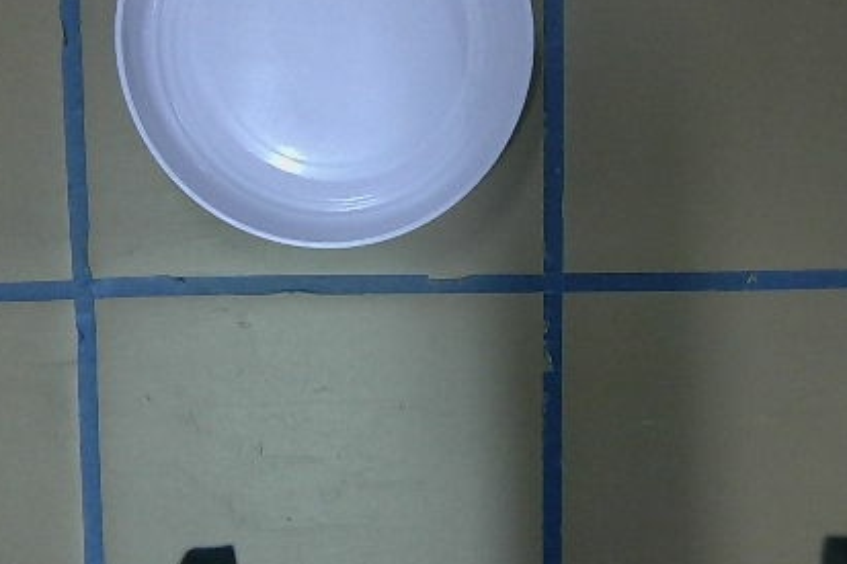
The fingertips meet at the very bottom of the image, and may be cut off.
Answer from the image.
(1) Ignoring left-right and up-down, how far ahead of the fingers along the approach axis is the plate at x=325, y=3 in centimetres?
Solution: about 33.3 centimeters
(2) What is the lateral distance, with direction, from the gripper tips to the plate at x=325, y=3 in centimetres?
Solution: 7.8 centimeters left
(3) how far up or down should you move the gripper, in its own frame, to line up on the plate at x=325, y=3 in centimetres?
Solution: 13.0 centimeters up
